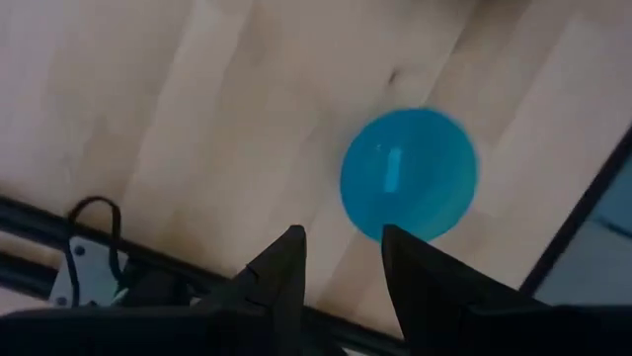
1. distance camera the blue bowl at (410, 172)
A rough figure will do.
30 centimetres, roughly.
2. Is the pointing axis of your fingers within 5 centimetres of the blue bowl at (410, 172)? (yes/no)
no
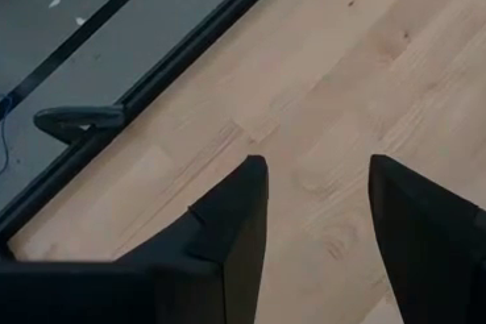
3. distance camera the black frame rail at (83, 120)
A rough figure will do.
44 centimetres, roughly.
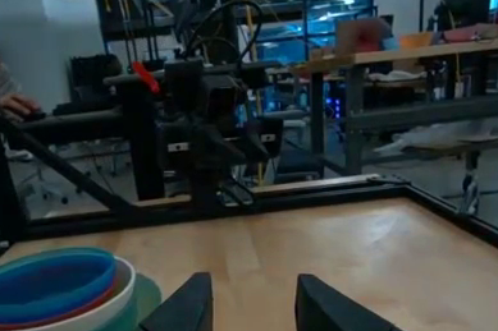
4. distance camera the light blue bowl at (41, 283)
A rough figure will do.
38 centimetres, roughly.
